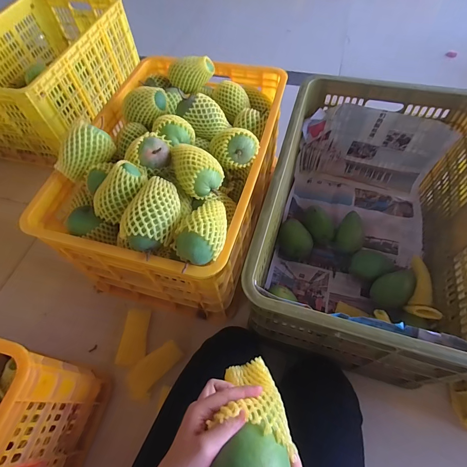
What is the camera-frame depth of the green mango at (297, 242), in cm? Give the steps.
Opposite edges: (295, 218), (295, 261)
True size across the view ≈ 11.1 cm
Apparent size = 261 - 218 = 43 px
Focal length ≈ 290 px
Depth = focal length × true size / apparent size = 290 × 11.1 / 43 = 74.9 cm
